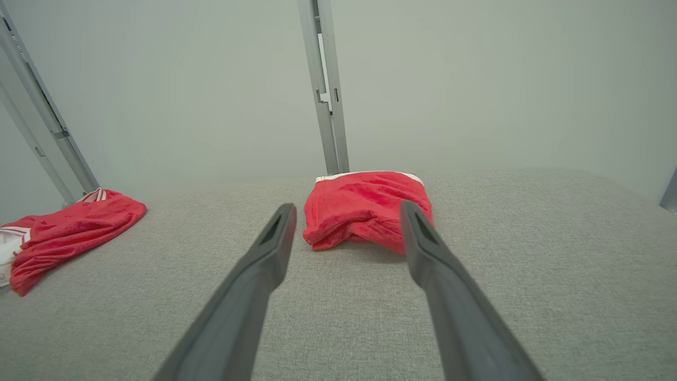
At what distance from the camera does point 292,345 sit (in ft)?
0.729

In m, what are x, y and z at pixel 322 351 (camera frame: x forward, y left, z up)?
(0.215, 0.013, -0.133)

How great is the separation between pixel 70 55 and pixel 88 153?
367 mm

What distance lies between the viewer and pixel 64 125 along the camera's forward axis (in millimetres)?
958

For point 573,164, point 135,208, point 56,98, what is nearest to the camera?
point 135,208

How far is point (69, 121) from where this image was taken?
947mm

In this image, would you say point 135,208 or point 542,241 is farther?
point 135,208

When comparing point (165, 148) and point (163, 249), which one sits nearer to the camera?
point (163, 249)

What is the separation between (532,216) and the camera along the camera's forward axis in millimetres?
328

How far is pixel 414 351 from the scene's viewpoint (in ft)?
0.674

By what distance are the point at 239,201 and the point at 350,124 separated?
1.402 ft

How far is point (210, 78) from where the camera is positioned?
781 millimetres

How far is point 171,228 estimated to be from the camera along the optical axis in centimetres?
40.8

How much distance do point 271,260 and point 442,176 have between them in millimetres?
424

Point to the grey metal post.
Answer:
[42, 121]

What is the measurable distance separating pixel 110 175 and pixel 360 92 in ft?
3.477

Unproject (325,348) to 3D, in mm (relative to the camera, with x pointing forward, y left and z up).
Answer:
(216, 11, -131)

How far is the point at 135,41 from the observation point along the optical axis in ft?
2.509
